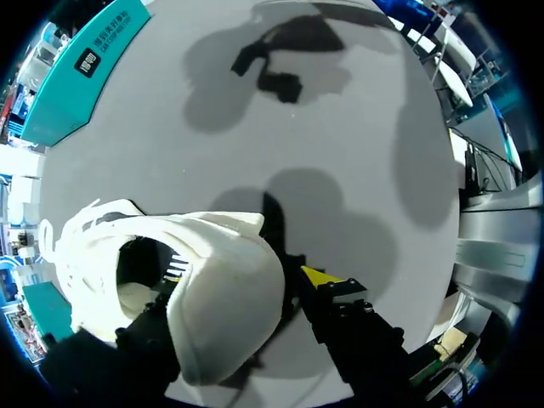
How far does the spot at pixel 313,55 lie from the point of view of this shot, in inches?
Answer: I'd say 6.4 inches.
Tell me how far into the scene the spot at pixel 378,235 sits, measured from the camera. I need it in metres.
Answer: Estimated at 0.150 metres.
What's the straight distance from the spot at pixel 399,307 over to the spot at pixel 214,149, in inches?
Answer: approx 10.7 inches
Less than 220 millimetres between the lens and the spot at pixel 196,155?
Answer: yep
